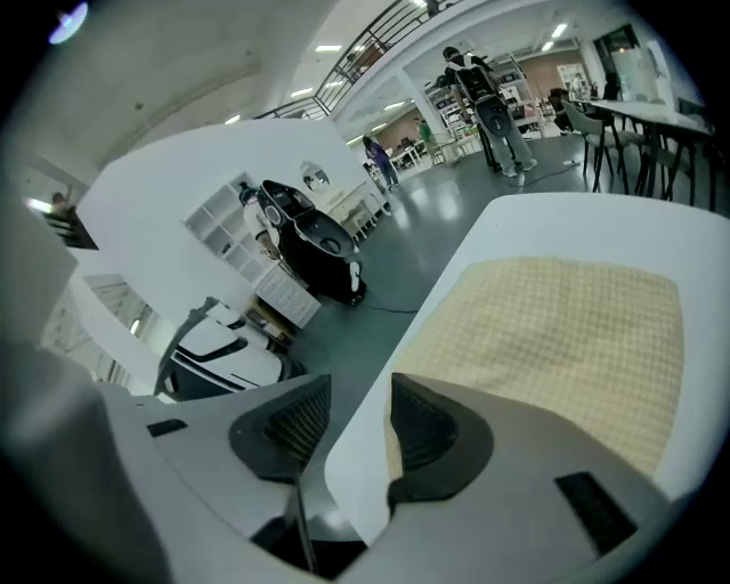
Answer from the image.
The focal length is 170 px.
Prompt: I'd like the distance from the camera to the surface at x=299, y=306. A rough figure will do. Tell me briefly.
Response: Estimated at 2.1 m.

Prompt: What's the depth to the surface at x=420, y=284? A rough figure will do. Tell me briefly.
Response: It's roughly 1.4 m from the lens.

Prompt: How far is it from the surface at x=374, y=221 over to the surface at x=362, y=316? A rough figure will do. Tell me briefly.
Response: Somewhere around 2.2 m.

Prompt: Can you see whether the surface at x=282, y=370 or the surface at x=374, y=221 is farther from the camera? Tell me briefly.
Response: I think the surface at x=374, y=221.

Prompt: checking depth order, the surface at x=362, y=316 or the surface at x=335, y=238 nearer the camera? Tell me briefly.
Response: Pretty sure it's the surface at x=335, y=238.

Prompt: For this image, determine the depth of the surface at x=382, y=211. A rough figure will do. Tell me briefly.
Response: It's 3.3 m away.

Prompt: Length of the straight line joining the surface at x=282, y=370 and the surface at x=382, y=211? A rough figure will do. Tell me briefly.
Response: They're about 3.1 m apart.

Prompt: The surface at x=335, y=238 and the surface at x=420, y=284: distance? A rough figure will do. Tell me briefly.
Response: Approximately 0.8 m.

